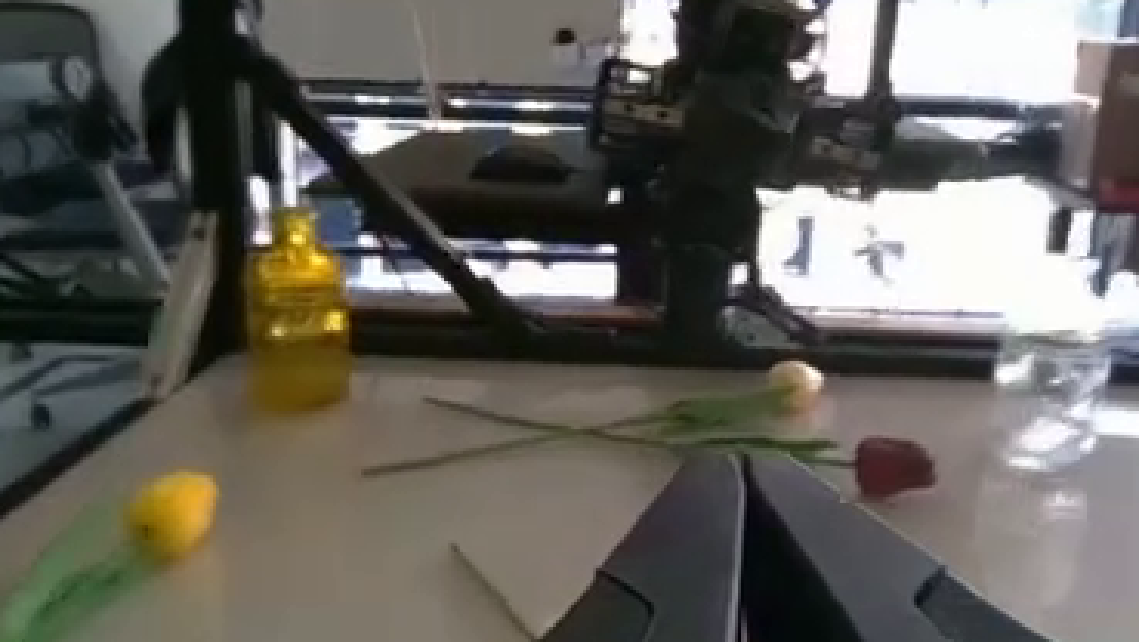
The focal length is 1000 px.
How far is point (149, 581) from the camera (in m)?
0.450
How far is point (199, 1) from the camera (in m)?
0.703
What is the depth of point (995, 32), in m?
3.552
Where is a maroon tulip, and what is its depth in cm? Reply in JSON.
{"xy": [893, 461], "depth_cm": 56.1}
